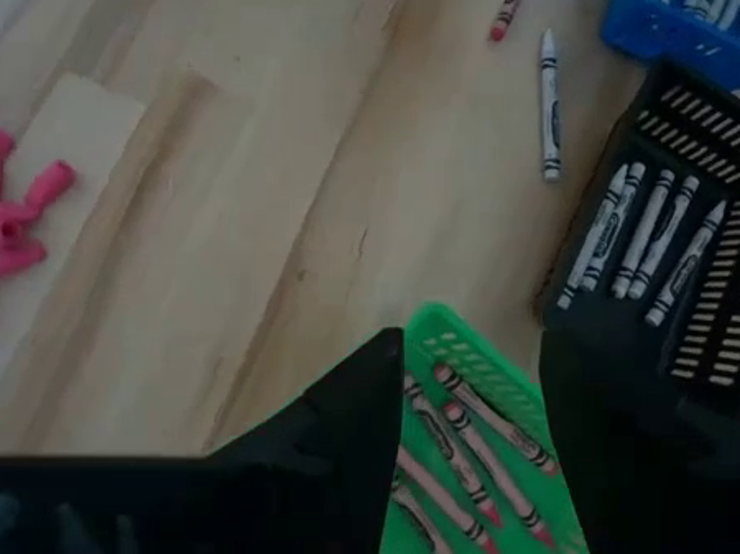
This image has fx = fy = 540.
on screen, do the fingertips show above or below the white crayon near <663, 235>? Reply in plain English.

In the 2D image, the fingertips are below the white crayon near <663, 235>.

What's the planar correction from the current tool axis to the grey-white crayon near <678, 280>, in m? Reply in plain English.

The sideways and vertical offset from the gripper's axis to the grey-white crayon near <678, 280> is 0.131 m to the right and 0.056 m down.

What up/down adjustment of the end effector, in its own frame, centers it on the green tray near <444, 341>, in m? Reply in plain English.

The TCP, moving up or down in the tool frame to center on the green tray near <444, 341>, needs to go 0.060 m down.

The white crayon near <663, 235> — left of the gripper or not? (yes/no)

no

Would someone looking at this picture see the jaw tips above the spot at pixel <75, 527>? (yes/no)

Yes.

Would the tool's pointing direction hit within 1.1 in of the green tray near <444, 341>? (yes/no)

no

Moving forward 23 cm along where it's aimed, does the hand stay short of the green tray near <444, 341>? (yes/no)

no

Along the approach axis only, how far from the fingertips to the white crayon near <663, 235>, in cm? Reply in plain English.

The white crayon near <663, 235> lies ahead of the gripper tips, along the gripper axis, by 19.5 cm.

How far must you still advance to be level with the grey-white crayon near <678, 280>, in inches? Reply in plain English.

The along-axis distance from the fingertips to the grey-white crayon near <678, 280> works out to 7.2 in.

